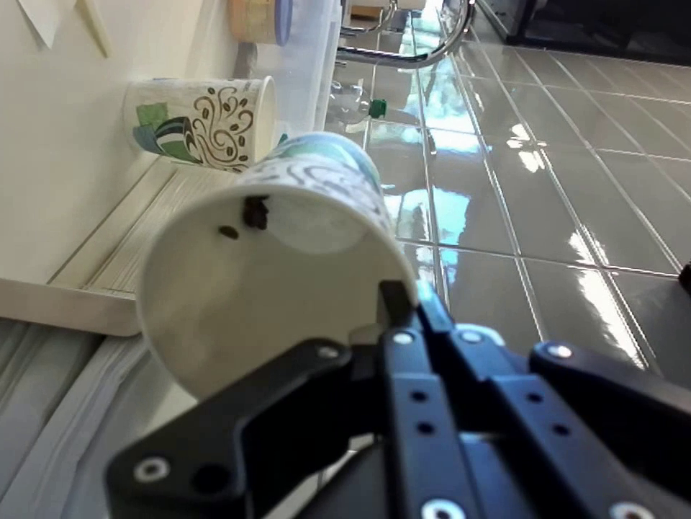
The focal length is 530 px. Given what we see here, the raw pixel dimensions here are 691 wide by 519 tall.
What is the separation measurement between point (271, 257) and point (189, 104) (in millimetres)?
243

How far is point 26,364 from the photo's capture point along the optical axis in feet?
0.738

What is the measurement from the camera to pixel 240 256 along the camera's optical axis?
218 mm

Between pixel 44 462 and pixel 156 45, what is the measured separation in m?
0.392

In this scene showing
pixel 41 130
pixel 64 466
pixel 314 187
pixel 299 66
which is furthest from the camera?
pixel 299 66

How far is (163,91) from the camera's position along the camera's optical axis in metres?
0.422

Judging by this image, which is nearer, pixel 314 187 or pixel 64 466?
pixel 314 187

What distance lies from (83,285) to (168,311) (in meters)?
0.271

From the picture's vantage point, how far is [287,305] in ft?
0.707

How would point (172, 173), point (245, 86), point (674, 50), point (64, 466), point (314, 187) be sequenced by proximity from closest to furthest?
1. point (314, 187)
2. point (64, 466)
3. point (245, 86)
4. point (172, 173)
5. point (674, 50)

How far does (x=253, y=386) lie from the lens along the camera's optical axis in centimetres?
10.6

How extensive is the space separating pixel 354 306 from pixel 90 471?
121 mm

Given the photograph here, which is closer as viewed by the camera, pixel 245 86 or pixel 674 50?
pixel 245 86

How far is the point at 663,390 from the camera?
11.1cm

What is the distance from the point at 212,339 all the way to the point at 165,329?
0.023 metres

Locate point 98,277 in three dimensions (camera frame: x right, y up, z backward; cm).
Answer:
(-20.1, -1.4, -41.6)

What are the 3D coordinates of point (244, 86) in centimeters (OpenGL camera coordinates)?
(-8.1, 13.8, -41.9)

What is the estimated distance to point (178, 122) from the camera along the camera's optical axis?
41.9 centimetres

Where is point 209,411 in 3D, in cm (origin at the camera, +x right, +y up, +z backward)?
(-2.6, -2.8, -9.8)

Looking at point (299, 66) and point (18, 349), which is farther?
point (299, 66)

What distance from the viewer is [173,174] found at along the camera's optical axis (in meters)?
0.536

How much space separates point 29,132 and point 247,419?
0.293 meters

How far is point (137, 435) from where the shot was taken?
0.753 feet
